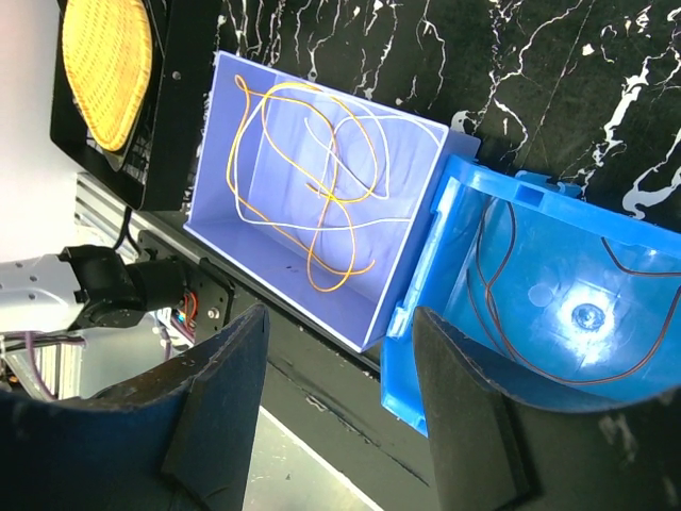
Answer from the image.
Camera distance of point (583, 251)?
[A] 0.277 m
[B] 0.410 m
[A]
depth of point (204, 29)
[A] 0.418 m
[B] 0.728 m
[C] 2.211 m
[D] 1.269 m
[A]
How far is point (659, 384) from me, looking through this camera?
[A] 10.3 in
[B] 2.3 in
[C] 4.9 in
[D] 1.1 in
[A]
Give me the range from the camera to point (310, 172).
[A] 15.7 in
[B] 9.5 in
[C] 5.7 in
[A]
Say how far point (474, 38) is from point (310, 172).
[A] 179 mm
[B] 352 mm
[A]
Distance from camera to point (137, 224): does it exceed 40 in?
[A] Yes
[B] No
[B]
